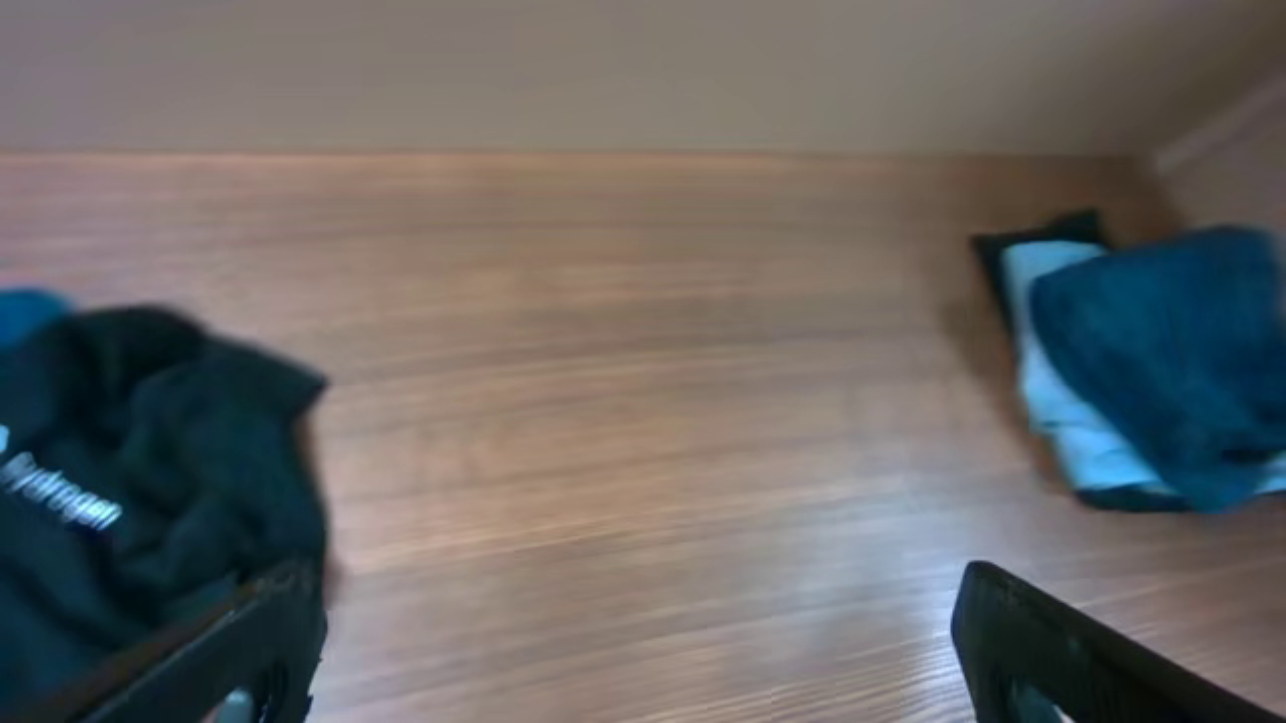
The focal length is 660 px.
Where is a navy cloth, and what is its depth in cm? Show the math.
Pixel: (1154, 318)
Edge pixels: (1142, 248), (1214, 511)
Size in pixels = √((1214 - 1142)² + (511 - 248)²) = 273 px
Physical size ≈ 24.7 cm
Distance from the camera = focal length × physical size / size in pixels = 660 × 24.7 / 273 = 59.7 cm
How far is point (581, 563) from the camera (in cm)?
48.4
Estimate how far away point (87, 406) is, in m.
0.40
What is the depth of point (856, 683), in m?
0.49
